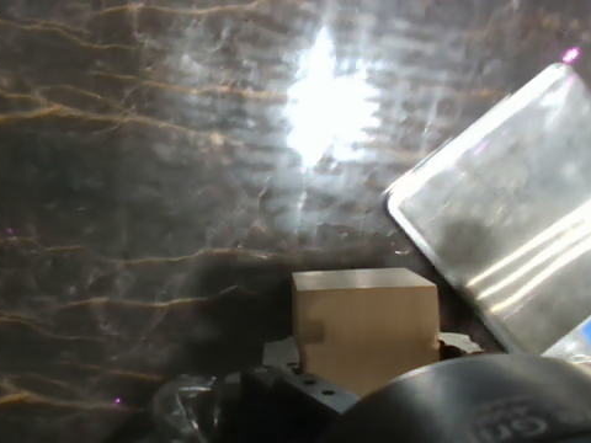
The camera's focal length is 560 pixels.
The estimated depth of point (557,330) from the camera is 27.5 cm.
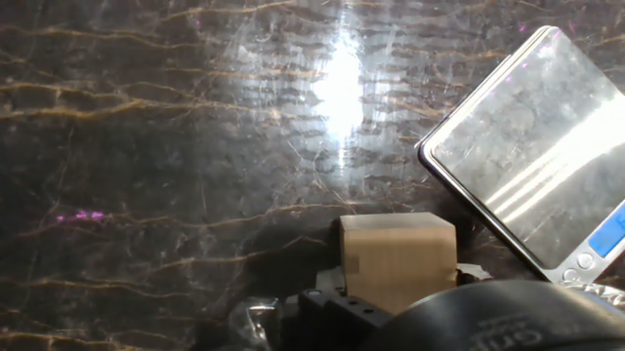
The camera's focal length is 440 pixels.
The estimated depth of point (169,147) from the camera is 26.3 cm.
